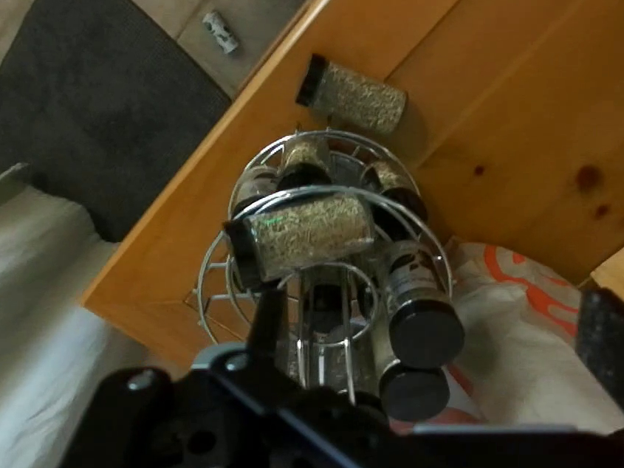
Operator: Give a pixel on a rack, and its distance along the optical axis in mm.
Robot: (331, 190), 341 mm
